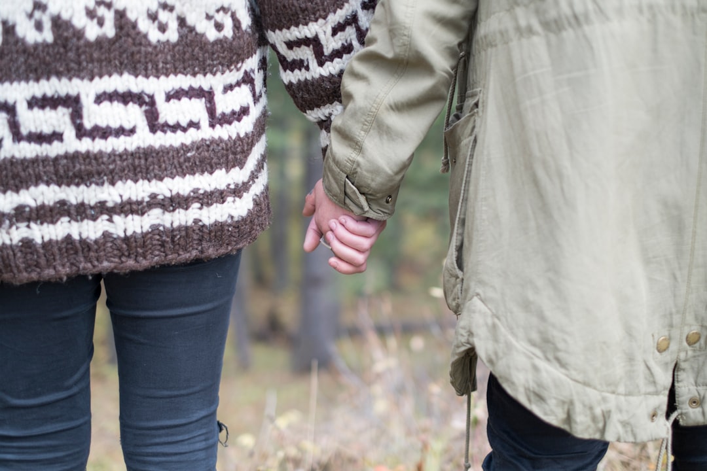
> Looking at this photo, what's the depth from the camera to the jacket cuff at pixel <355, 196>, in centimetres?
155.6 cm.
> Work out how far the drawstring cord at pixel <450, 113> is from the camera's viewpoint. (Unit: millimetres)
1579 mm.
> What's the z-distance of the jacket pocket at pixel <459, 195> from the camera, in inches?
59.2 in.
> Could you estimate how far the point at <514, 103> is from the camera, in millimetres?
1403 mm.
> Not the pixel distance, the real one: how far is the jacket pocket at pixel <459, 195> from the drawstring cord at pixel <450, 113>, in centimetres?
15.2 cm.
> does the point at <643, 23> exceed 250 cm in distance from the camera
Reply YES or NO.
NO.
